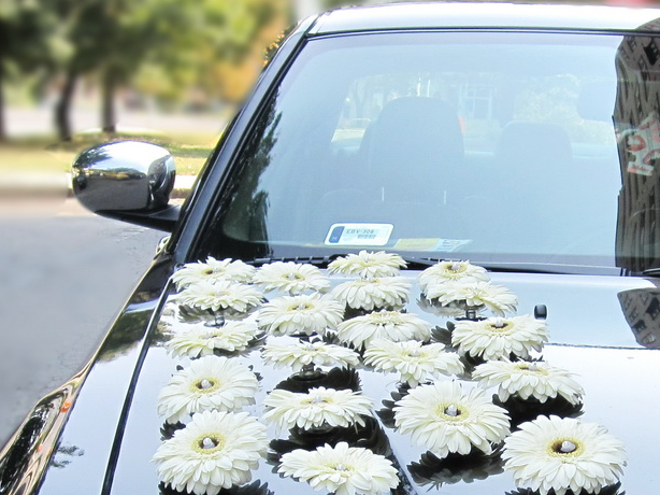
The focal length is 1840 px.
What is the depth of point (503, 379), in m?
1.94
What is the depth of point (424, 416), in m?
1.84
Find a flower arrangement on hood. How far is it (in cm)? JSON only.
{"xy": [381, 347], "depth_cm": 205.1}
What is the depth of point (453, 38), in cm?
267.0
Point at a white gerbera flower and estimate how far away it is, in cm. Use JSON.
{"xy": [563, 455], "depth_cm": 176.0}
